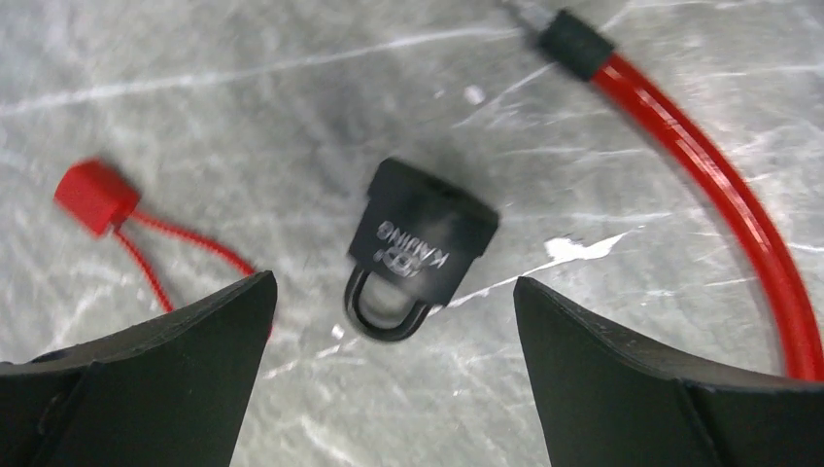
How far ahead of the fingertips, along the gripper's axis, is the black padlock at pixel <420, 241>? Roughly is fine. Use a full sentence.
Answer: Along where the gripper points, the separation between its tips and the black padlock at pixel <420, 241> is 1 inch.
